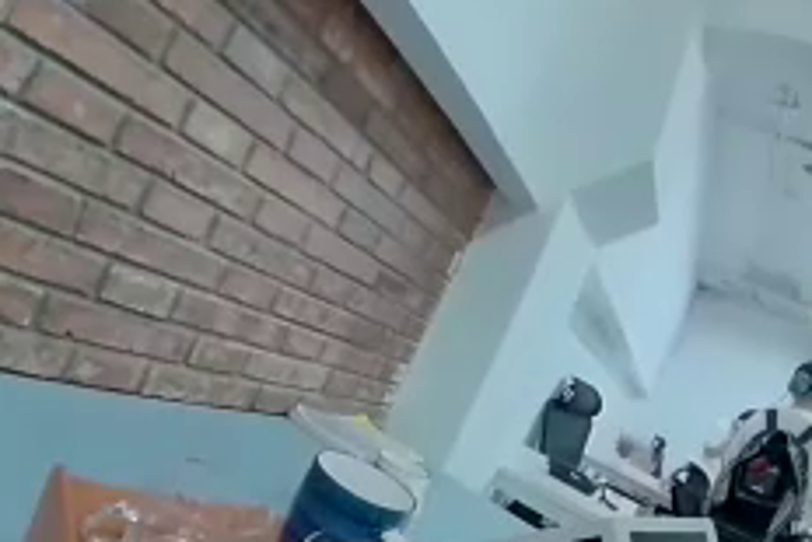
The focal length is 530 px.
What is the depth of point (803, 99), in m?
2.275
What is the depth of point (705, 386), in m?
4.701
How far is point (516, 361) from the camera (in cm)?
131.2
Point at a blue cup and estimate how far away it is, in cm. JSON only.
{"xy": [348, 501], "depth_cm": 32.2}
